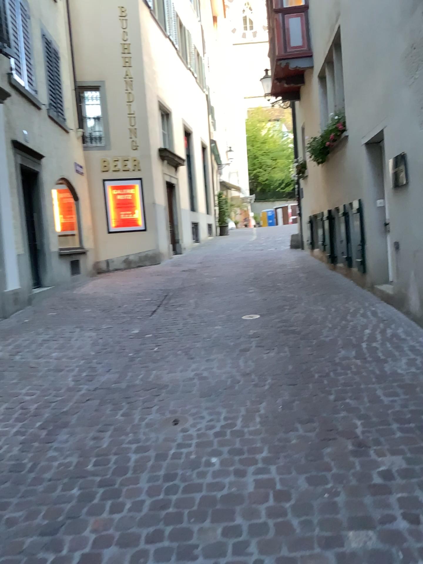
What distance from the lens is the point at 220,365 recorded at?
393 centimetres

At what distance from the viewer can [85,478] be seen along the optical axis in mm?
2393

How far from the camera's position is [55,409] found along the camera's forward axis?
3.28 metres

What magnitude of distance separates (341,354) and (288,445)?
153 centimetres

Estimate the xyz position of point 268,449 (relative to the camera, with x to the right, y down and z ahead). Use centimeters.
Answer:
(31, 92, 248)

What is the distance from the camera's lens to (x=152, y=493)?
2.19m

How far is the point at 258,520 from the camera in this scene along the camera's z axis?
1.93 metres

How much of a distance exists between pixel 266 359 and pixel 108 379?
133cm

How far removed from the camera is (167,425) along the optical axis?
9.50 feet

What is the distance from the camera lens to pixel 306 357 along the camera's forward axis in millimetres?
3906

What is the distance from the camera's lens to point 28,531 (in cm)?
204

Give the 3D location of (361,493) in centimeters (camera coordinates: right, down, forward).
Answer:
(66, 95, 204)

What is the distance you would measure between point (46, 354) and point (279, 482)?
9.84 ft

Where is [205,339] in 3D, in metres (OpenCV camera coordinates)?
(-0.06, 0.64, 4.75)

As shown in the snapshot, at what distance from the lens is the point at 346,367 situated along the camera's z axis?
11.7 ft

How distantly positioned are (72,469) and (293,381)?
165 centimetres

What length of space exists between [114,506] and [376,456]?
1.29 metres
